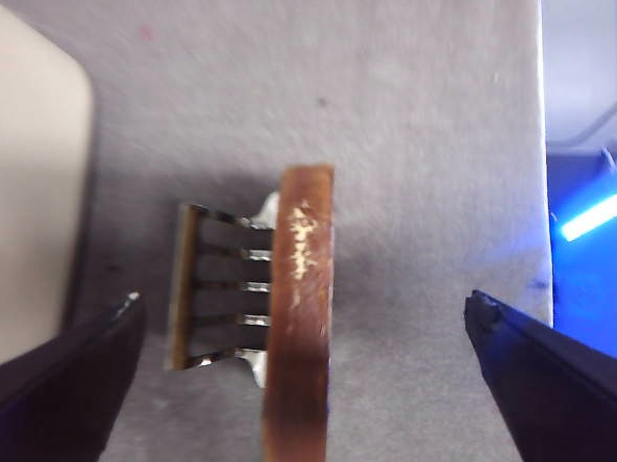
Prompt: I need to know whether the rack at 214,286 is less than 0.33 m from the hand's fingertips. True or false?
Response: True.

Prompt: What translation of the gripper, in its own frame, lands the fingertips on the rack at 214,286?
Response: 0.058 m left, 0.072 m down, 0.140 m forward.

